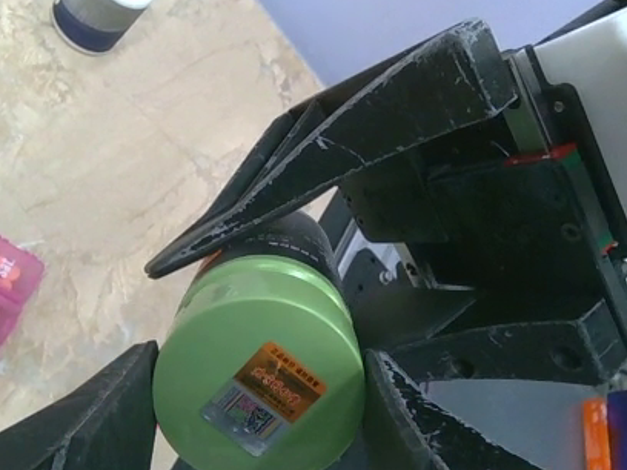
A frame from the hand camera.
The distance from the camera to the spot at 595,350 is 15cm.
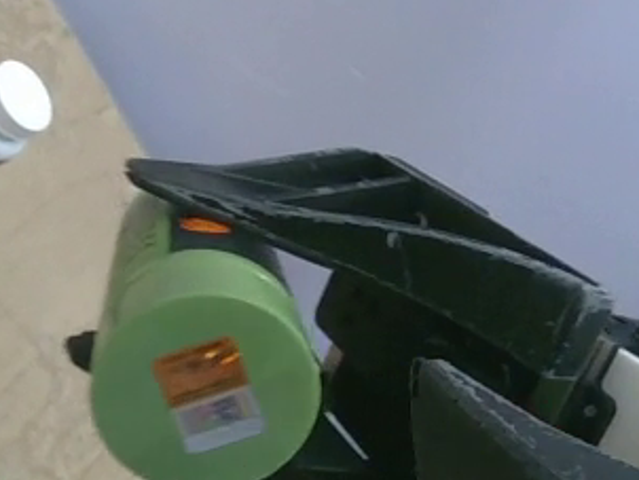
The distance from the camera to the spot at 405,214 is 24cm.
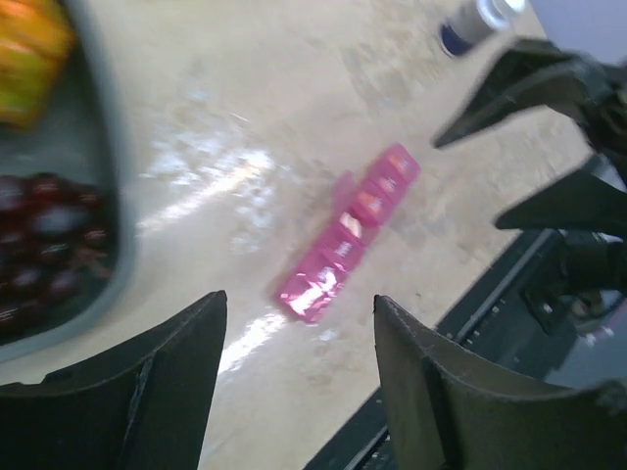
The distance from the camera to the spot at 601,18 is 57cm.
